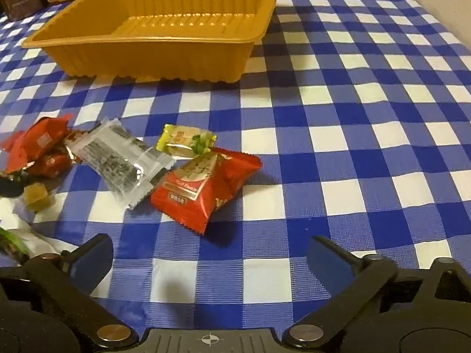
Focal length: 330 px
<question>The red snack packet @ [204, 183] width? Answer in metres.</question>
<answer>0.036 metres</answer>
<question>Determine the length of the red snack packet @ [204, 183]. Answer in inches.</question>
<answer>2.3 inches</answer>
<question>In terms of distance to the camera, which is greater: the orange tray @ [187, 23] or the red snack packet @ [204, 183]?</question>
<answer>the orange tray</answer>
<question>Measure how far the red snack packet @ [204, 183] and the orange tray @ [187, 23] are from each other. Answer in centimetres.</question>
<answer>30.0 centimetres</answer>
